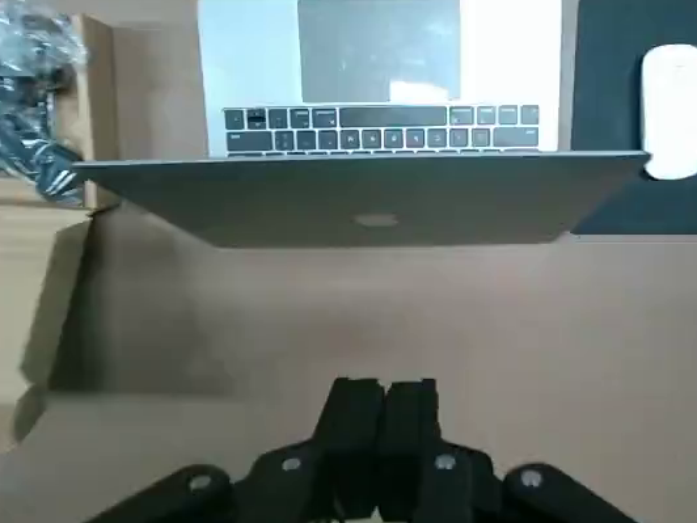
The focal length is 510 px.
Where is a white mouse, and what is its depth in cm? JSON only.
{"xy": [679, 100], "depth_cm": 42.0}
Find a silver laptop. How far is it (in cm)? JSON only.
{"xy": [317, 74], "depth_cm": 43.3}
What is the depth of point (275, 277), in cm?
46.9
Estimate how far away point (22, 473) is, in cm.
50.5
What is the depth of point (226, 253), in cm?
46.6
